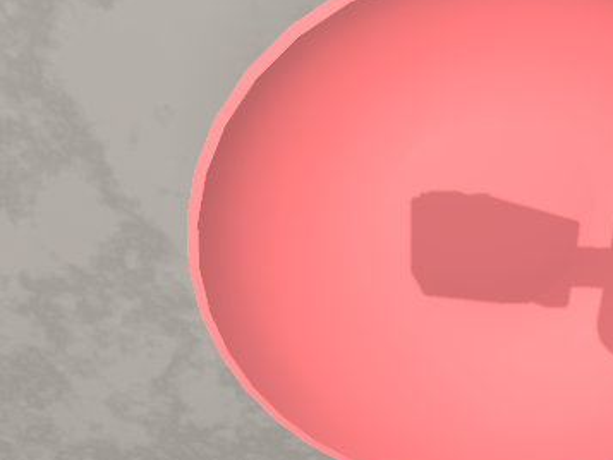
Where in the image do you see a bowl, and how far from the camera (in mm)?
(498, 220), 241 mm

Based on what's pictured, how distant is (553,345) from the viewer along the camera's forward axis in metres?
0.26

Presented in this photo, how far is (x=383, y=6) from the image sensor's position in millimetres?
187

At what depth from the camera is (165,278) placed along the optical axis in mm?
278

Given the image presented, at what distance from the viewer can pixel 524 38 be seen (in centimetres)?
20.3

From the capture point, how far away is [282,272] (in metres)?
0.25

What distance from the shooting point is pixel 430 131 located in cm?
23.0

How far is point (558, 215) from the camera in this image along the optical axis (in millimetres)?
236

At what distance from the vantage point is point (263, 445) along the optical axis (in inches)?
12.33

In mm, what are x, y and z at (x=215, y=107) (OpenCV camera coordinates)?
(-28, -39, 243)
